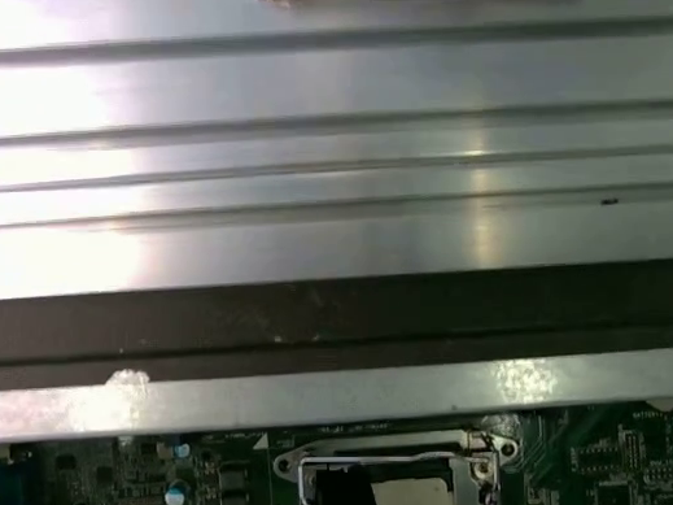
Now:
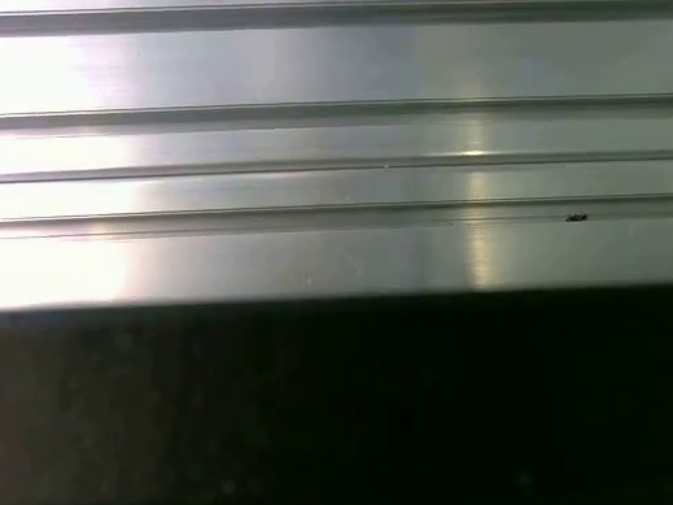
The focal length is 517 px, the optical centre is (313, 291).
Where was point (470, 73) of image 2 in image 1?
[522, 83]
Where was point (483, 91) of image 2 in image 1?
[533, 98]
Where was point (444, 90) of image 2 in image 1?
[501, 98]
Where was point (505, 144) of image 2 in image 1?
[551, 142]
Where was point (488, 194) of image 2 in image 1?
[537, 183]
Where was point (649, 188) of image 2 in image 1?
[669, 176]
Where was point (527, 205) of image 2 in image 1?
[568, 192]
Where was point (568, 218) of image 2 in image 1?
[602, 202]
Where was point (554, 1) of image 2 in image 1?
[592, 21]
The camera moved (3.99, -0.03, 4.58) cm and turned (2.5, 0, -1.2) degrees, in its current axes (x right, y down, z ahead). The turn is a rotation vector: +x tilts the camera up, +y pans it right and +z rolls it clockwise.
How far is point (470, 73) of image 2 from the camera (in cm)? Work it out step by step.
Match in image 1: (522, 83)
Lens distortion: small
Without the rotation = (522, 83) rotated by (-2.5, 0, 1.2) degrees = (523, 113)
Shift in x = 523 − 470 = 53 px
Pixels from centre = 523 − 313 = 210 px
Depth = (focal length × move right − pixels from centre × move ahead) / shift = (517 × 3.99 − 210 × 4.58) / 53 = (2062.83 − 961.8) / 53 = 1101.03 / 53 = 20.8 cm
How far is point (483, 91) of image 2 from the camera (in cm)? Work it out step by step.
Match in image 1: (533, 98)
Lens distortion: small
Without the rotation = (533, 98) rotated by (-2.5, 0, 1.2) degrees = (533, 128)
Shift in x = 533 − 483 = 50 px
Pixels from centre = 533 − 313 = 220 px
Depth = (focal length × move right − pixels from centre × move ahead) / shift = (517 × 3.99 − 220 × 4.58) / 50 = (2062.83 − 1007.6) / 50 = 1055.23 / 50 = 21.1 cm
